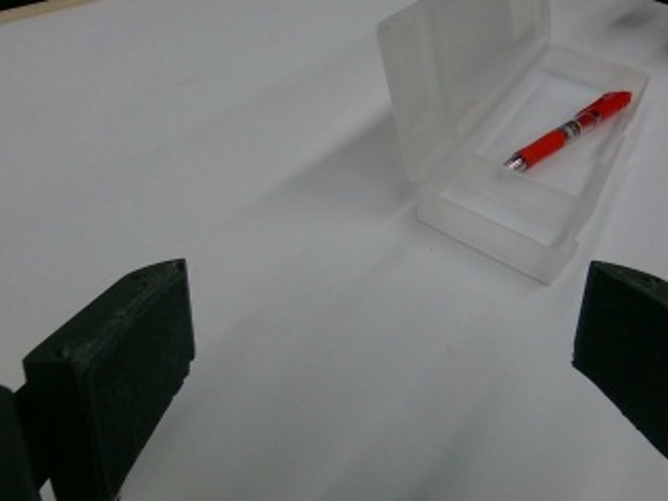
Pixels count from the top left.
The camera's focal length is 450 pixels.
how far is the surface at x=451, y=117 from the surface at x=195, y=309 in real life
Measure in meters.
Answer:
About 0.167 m.
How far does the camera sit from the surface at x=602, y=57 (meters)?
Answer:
0.359 m or so.
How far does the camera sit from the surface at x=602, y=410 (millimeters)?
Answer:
I'd estimate 166 mm.
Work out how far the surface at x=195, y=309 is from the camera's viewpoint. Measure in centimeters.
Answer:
About 18.8 cm.
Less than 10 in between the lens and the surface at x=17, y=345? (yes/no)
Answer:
yes
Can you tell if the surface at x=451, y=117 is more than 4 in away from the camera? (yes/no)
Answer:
yes
